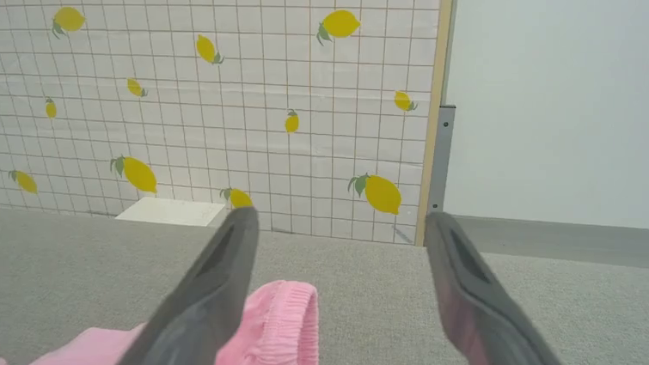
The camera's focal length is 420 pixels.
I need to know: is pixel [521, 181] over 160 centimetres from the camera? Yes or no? No
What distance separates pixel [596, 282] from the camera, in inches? About 15.1 inches
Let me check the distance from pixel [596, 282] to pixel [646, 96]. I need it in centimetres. About 75.5 centimetres
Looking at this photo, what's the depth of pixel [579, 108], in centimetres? About 94.7 centimetres
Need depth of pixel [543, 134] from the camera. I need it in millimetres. About 984 millimetres
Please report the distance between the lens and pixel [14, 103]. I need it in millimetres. About 1017 millimetres
